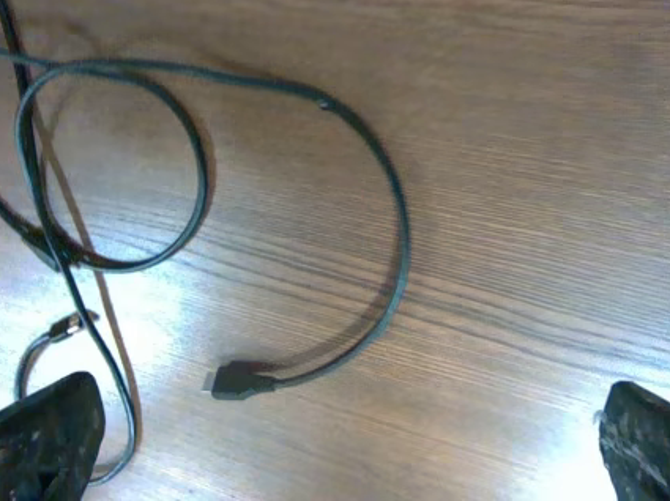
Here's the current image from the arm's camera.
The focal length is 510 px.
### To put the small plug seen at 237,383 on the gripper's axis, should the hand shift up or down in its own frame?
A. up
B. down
B. down

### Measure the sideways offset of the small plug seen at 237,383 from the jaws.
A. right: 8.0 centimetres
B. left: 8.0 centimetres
B. left: 8.0 centimetres

